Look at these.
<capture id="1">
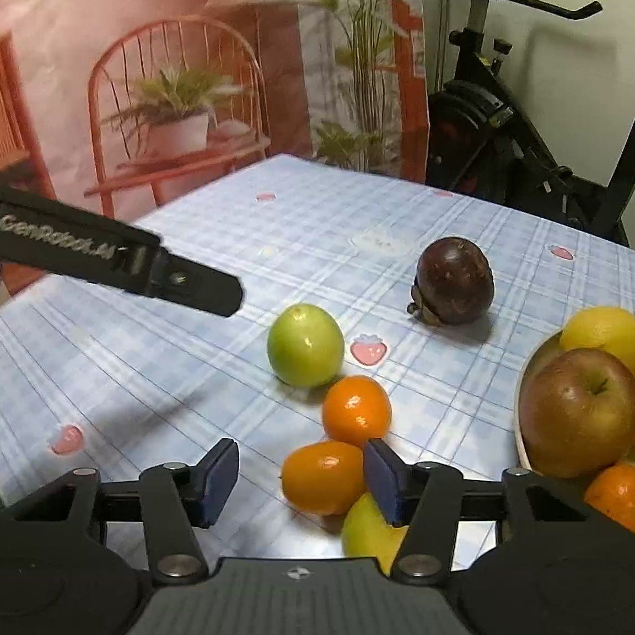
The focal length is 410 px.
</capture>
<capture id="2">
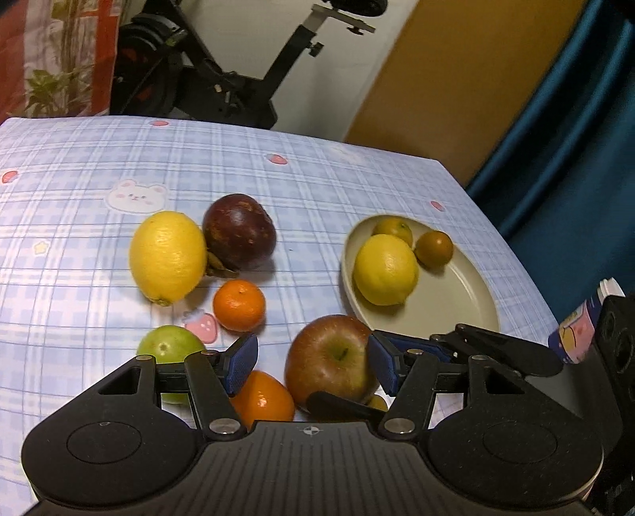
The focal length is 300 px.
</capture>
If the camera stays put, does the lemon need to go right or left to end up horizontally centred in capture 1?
Left.
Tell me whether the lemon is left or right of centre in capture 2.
Left.
